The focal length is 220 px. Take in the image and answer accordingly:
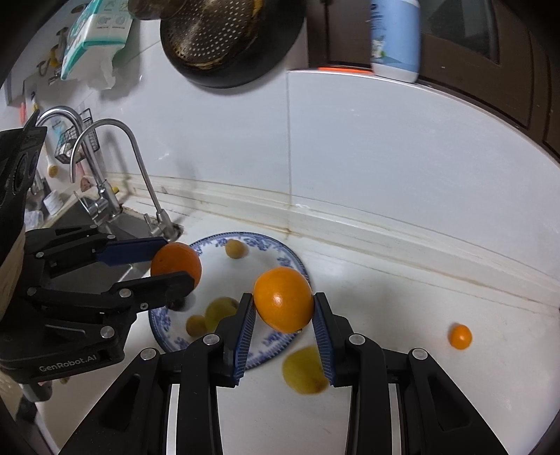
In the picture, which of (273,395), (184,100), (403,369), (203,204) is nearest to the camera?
(403,369)

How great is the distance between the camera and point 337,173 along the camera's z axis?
0.269m

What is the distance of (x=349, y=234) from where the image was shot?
1.011ft

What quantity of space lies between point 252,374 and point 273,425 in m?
0.062

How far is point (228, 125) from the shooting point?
28.1cm

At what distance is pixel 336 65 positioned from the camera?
217 millimetres

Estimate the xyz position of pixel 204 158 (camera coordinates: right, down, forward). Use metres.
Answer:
(-0.136, -0.144, 0.340)

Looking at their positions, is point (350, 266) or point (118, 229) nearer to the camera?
point (350, 266)

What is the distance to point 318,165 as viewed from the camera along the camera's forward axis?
0.272m

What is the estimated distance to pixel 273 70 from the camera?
0.666 ft

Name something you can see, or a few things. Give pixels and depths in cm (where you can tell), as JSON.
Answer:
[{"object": "yellow lemon", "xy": [302, 371], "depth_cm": 16.2}, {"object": "colander", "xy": [224, 38]}, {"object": "faucet", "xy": [108, 196], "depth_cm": 42.4}, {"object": "tiny orange", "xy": [460, 336]}]

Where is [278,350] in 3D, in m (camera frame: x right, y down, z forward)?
(-0.005, 0.114, 0.203)

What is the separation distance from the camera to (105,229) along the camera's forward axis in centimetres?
42.8

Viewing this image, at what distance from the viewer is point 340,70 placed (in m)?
0.191

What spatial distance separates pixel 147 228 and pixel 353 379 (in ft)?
1.570

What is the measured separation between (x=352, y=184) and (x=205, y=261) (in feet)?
0.776

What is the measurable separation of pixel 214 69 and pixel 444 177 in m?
0.311

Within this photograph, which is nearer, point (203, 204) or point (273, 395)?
point (273, 395)
